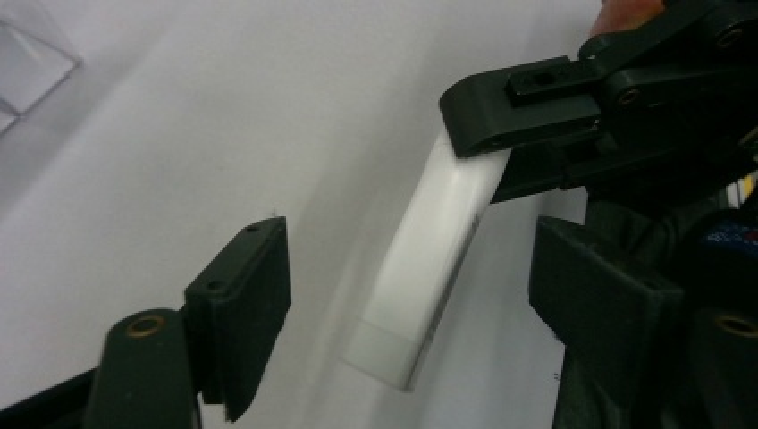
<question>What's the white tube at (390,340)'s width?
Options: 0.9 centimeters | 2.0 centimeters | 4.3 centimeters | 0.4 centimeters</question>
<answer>2.0 centimeters</answer>
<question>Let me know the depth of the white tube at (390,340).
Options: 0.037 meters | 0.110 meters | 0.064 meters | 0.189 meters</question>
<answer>0.110 meters</answer>
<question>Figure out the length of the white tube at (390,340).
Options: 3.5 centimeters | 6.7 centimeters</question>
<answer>6.7 centimeters</answer>
